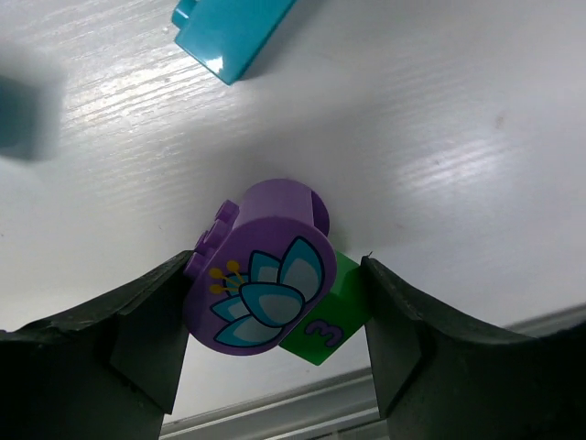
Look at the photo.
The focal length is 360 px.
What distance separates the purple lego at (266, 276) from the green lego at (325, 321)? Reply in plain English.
Approximately 1.2 inches.

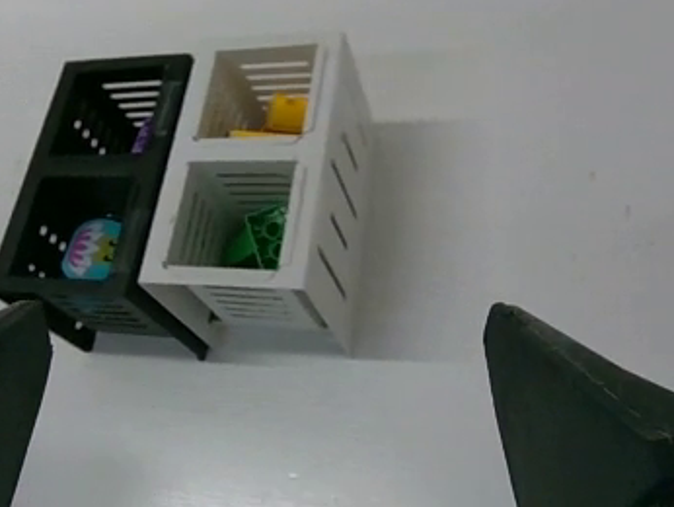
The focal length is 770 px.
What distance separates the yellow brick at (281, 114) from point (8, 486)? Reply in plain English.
Approximately 17.2 inches.

